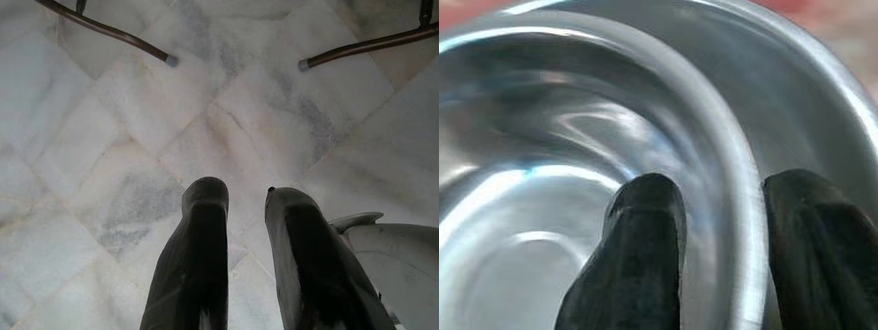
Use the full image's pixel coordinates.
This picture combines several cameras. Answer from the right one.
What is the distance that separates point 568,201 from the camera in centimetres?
14.8

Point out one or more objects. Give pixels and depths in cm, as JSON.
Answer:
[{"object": "plate", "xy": [832, 105], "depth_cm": 13.1}, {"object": "bowl", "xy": [489, 260], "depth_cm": 14.7}]

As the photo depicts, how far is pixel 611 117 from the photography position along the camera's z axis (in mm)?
135

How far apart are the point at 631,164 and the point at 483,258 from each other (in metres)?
0.057

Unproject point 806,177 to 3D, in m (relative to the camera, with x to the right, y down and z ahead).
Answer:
(0.027, 0.002, 0.088)

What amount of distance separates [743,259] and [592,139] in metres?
0.078

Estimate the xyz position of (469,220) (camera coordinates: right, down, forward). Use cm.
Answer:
(-6.3, 1.8, 15.3)

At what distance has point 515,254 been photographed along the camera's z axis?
146 mm

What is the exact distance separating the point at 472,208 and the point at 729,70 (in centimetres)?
9.5

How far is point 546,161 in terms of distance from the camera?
0.500 ft

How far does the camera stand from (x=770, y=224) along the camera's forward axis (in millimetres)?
84

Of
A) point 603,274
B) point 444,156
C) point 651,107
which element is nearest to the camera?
point 603,274

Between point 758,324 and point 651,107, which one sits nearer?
point 758,324

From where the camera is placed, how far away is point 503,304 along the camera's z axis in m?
0.139

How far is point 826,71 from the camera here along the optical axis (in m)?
0.136

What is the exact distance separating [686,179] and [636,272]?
5.1 centimetres

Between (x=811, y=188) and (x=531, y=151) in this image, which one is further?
(x=531, y=151)

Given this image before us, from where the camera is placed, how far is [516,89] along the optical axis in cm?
14.1
